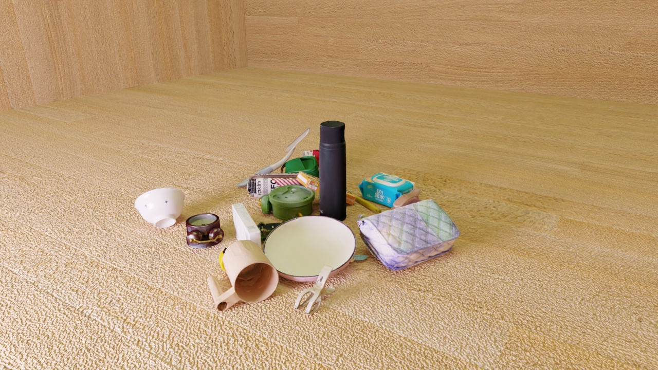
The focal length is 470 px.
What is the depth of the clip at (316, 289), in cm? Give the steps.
Edges: (331, 268), (295, 308)
Real size across the view: about 9.9 cm
Size in pixels = sqrt((331 - 295)^2 + (308 - 268)^2) = 54 px
Distance = focal length * real size / size in pixels = 470 * 9.9 / 54 = 86.2 cm
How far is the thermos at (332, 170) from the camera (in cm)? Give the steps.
Edges: (333, 120), (333, 218)
Real size across the view: about 24.0 cm
Size in pixels = 218 - 120 = 98 px
Distance = focal length * real size / size in pixels = 470 * 24.0 / 98 = 115.1 cm
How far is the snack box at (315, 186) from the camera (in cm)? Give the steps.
Edges: (296, 176), (355, 200)
Real size across the view: about 16.8 cm
Size in pixels = sqrt((355 - 296)^2 + (200 - 176)^2) = 64 px
Distance = focal length * real size / size in pixels = 470 * 16.8 / 64 = 123.4 cm
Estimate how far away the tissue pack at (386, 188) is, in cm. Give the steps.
Edges: (358, 185), (414, 187)
Real size across the view: about 15.1 cm
Size in pixels = sqrt((414 - 358)^2 + (187 - 185)^2) = 56 px
Distance = focal length * real size / size in pixels = 470 * 15.1 / 56 = 126.7 cm
